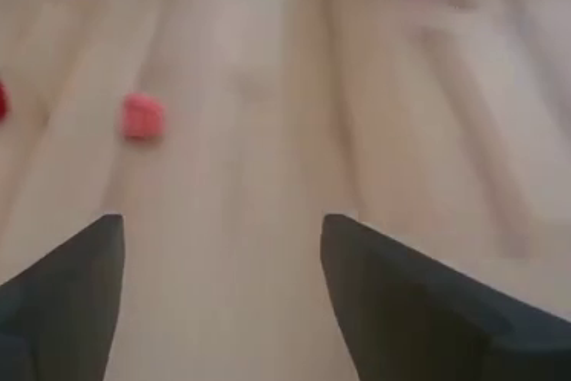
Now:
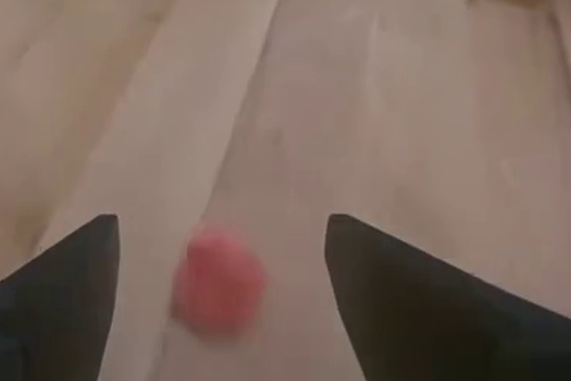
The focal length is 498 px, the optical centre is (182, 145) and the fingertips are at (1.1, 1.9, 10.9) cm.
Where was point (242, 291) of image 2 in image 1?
[152, 117]
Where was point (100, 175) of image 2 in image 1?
[73, 92]
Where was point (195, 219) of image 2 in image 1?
[126, 93]
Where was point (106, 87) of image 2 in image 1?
[69, 54]
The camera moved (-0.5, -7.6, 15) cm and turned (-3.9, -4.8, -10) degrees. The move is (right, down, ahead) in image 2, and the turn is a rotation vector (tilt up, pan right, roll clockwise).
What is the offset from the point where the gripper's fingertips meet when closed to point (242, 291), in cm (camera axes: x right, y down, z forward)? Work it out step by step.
Match in image 1: (152, 117)
Lens distortion: small
Corrected for the turn = (152, 117) rotated by (3.9, 4.8, 10) degrees = (202, 82)
Parallax in y = 82 - 291 = -209 px
Pixels from centre = 82 - 145 = -63 px
Depth = (focal length × move down - pixels from centre × move ahead) / parallax = (498 × (-7.6) - (-63) × 15) / (-209) = (-3784.8 - (-945)) / (-209) = -2839.8 / (-209) = 13.6 cm
Right of the camera = (x - centre x) × depth / focal length = (242 - 182) × 13.6 / 498 = 1.6 cm
Down from the camera = (y - centre y) × depth / focal length = (291 - 145) × 13.6 / 498 = 4.0 cm
Offset = (right, down, depth) - fingertips = (1.6, 4.0, 13.6) - (1.1, 1.9, 10.9) = (0.5, 2.1, 2.7) cm
Between the fingers? no
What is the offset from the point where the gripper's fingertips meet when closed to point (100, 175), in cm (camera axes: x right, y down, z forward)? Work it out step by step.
Match in image 1: (73, 92)
Lens distortion: small
Corrected for the turn = (73, 92) rotated by (3.9, 4.8, 10) degrees = (129, 44)
Parallax in y = 44 - 175 = -131 px
Pixels from centre = 44 - 145 = -101 px
Depth = (focal length × move down - pixels from centre × move ahead) / parallax = (498 × (-7.6) - (-101) × 15) / (-131) = (-3784.8 - (-1515)) / (-131) = -2269.8 / (-131) = 17.3 cm
Right of the camera = (x - centre x) × depth / focal length = (100 - 182) × 17.3 / 498 = -2.8 cm
Down from the camera = (y - centre y) × depth / focal length = (175 - 145) × 17.3 / 498 = 1.0 cm
Offset = (right, down, depth) - fingertips = (-2.8, 1.0, 17.3) - (1.1, 1.9, 10.9) = (-3.9, -0.9, 6.4) cm
Between the fingers? no
